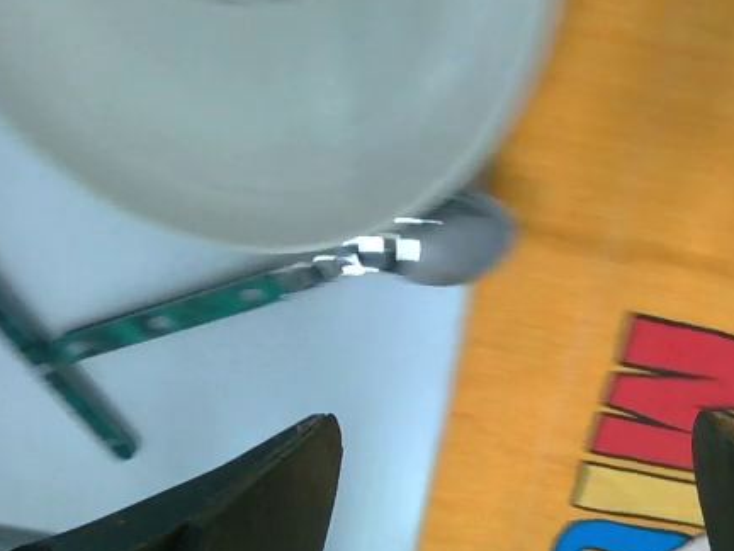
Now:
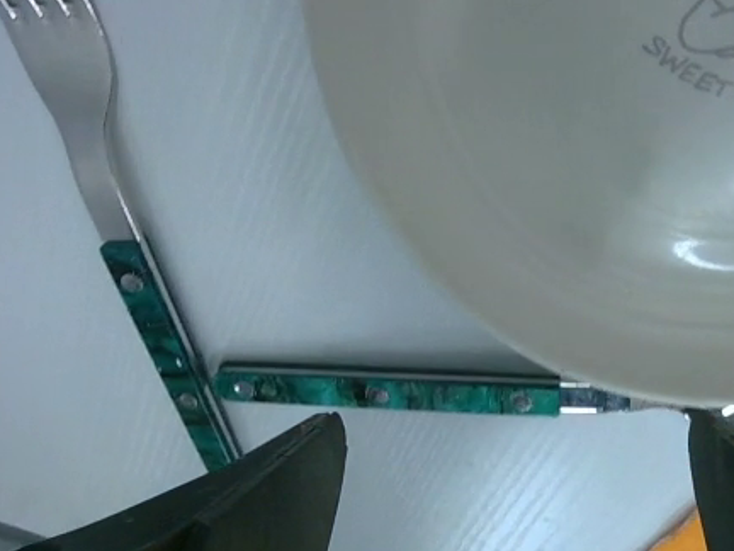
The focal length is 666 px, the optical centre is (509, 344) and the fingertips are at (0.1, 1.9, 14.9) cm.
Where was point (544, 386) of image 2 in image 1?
[260, 279]
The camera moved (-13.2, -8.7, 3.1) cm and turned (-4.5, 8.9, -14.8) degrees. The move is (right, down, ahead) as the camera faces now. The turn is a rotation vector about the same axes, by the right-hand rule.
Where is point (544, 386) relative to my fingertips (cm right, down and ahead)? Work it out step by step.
Same point in image 1: (260, 279)
Lens distortion: small
Corrected for the turn = (260, 279) rotated by (4.5, -8.9, 14.8) degrees = (165, 138)
Parallax in x = 165 - 544 = -379 px
Pixels from centre = 165 - 509 = -344 px
Depth = (focal length * move right - pixels from centre * move ahead) / parallax = (666 * (-13.2) - (-344) * 3.1) / (-379) = (-8791.2 - (-1066.4)) / (-379) = -7724.8 / (-379) = 20.4 cm
Right of the camera = (x - centre x) * depth / focal length = (544 - 509) * 20.4 / 666 = 1.1 cm
Down from the camera = (y - centre y) * depth / focal length = (386 - 344) * 20.4 / 666 = 1.3 cm
Offset = (right, down, depth) - fingertips = (1.1, 1.3, 20.4) - (0.1, 1.9, 14.9) = (1.0, -0.6, 5.5) cm
Between the fingers? no
